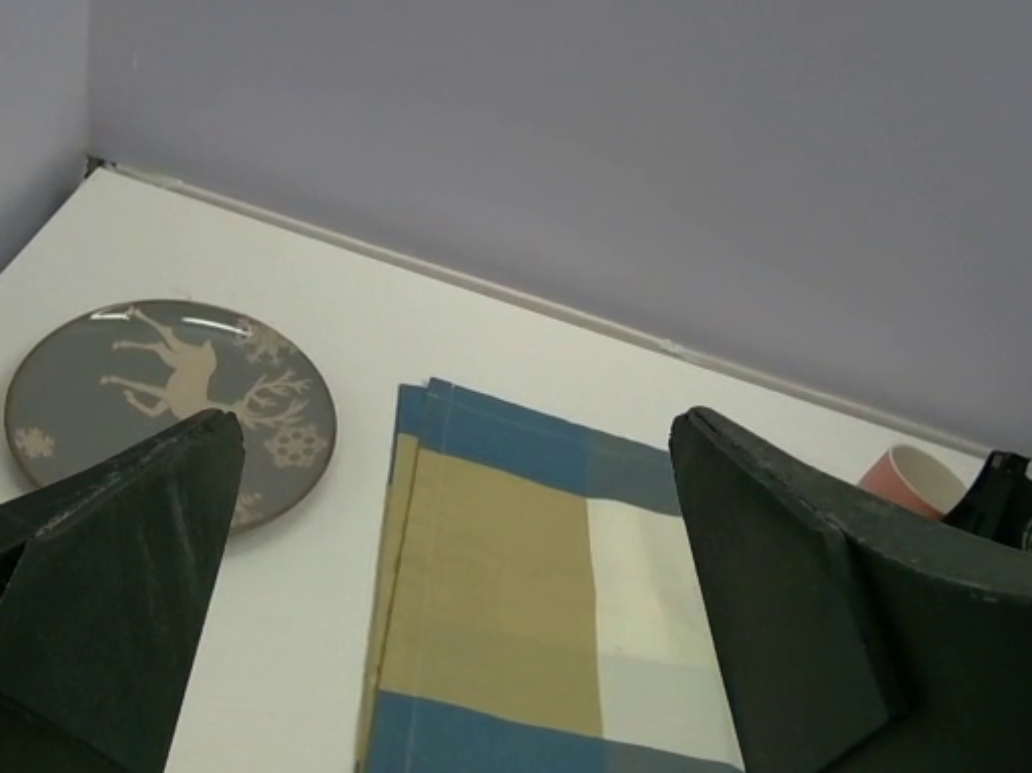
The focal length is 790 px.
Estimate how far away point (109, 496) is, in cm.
10.1
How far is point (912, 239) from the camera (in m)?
0.765
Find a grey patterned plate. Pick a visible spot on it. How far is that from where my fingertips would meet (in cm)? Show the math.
Where the fingertips would meet: at (456, 424), depth ≈ 14.9 cm
Grey patterned plate: at (131, 368), depth ≈ 56.3 cm
Forward = object depth - fingertip depth = 56.3 - 14.9 = 41.4 cm
Right of the fingertips ≈ -25.0 cm
Down from the fingertips ≈ 0.5 cm
Distance = √(forward² + right² + down²) = √(41.4² + (-25.0)² + 0.5²) = 48.4 cm
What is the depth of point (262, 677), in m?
0.447
